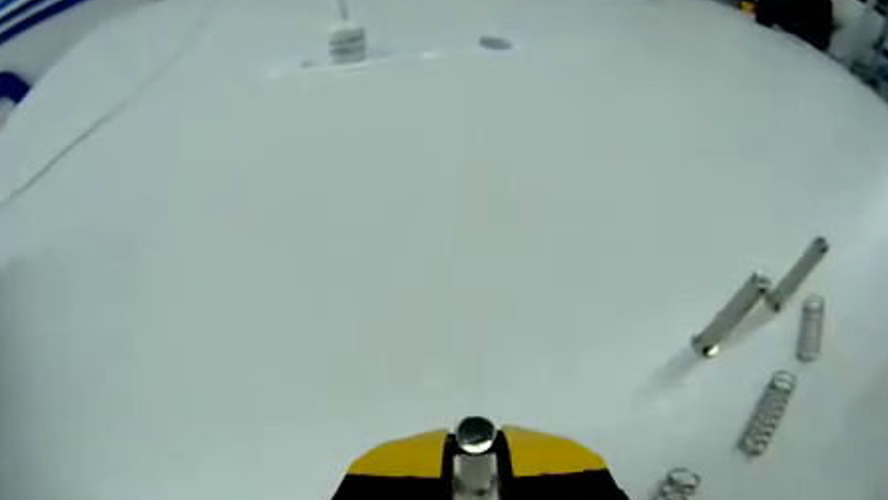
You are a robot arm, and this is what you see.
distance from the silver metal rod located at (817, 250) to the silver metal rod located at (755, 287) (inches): 3.1
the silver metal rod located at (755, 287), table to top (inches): 2.3
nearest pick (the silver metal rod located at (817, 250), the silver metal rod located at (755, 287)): silver metal rod located at (755, 287)
